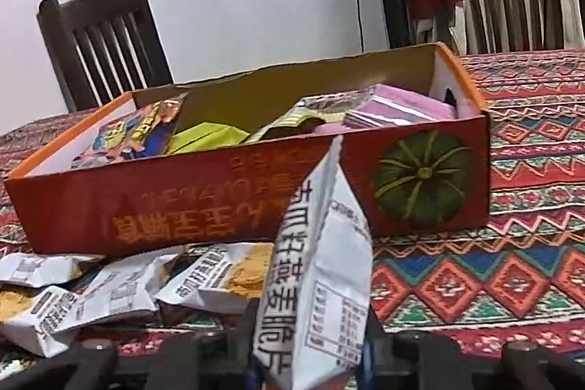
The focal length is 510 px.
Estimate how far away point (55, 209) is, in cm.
32.4
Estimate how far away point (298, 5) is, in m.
1.95
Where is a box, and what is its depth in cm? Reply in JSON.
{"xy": [423, 176], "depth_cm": 28.1}
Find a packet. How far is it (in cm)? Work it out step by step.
Position in the image: (313, 313)
Edge pixels: (266, 274), (370, 292)
Apparent span = √((370 − 266)² + (292 − 274)²) = 106 px
Actual span ≈ 2.3 cm
Depth = focal length × actual span ÷ apparent span = 510 × 2.3 ÷ 106 = 11.1 cm
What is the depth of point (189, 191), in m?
0.30
